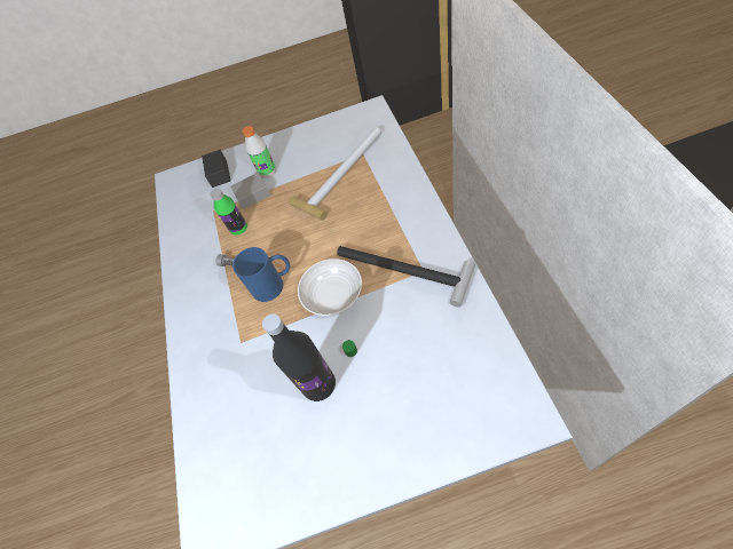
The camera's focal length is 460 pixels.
<question>Which is nearer in depth, the box at pixel <251, 190> or the bowl at pixel <329, 287>? Use a full sentence.</question>
<answer>In the comparison between the box at pixel <251, 190> and the bowl at pixel <329, 287>, the closer to the camera is the bowl.</answer>
<question>Tell me the distance from the viewpoint to the surface at <239, 135>. Use a full sentence.</question>
<answer>Measured from the camera, the surface at <239, 135> is 2767mm away.</answer>
<question>Is the bottle at pixel <300, 360> further back in the scene than the surface at <393, 359>?</question>
<answer>nope</answer>
<question>Find the distance between the surface at <441, 343> and the camera. Use a full sentence.</question>
<answer>Looking through the camera, the surface at <441, 343> is about 990mm away.</answer>
<question>At what distance from the camera does the surface at <322, 185> appear? Use a full sentence.</question>
<answer>Along the camera's viewing axis, the surface at <322, 185> is 1262mm out.</answer>
<question>Length of the straight line joining the bowl at pixel <329, 287> and the surface at <239, 135>? Use a full sentence.</question>
<answer>The bowl at pixel <329, 287> and the surface at <239, 135> sit about 1987mm from each other.</answer>
